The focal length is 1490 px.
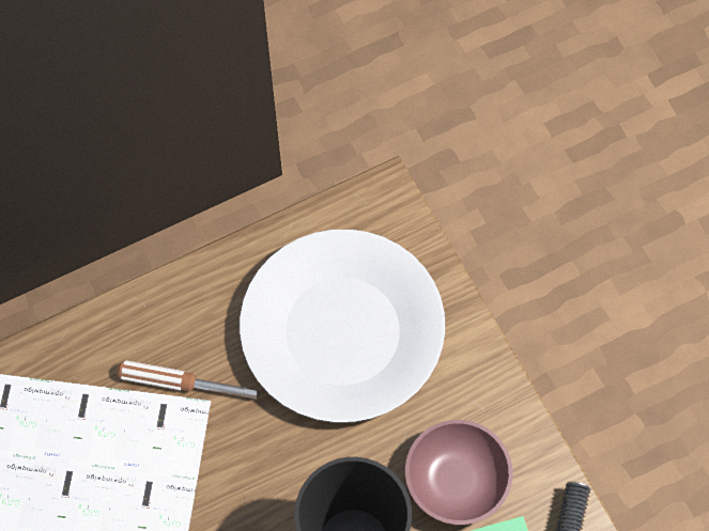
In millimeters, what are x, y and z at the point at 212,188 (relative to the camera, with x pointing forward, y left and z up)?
(1875, 180, 97)

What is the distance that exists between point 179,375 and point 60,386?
0.318 feet

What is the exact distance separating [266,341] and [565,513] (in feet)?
0.876

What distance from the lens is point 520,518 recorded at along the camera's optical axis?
1.092 meters

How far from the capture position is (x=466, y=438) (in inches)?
45.27

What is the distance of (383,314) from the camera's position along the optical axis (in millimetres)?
1197

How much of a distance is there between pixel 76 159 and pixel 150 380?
1.790 ft

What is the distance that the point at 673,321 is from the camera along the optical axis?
1.862 meters

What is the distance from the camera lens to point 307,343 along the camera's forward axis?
118.8 cm

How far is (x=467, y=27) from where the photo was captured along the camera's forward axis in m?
2.024

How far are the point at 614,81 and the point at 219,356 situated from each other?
976 millimetres

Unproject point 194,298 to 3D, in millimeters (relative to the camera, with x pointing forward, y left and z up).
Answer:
(1207, 130, -27)

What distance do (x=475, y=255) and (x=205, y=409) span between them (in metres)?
0.784

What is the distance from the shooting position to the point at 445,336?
1.195 metres

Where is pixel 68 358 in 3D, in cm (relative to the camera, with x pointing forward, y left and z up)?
(118.8, 22.9, -7.4)

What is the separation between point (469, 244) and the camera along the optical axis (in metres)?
1.902

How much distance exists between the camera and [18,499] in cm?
114.4
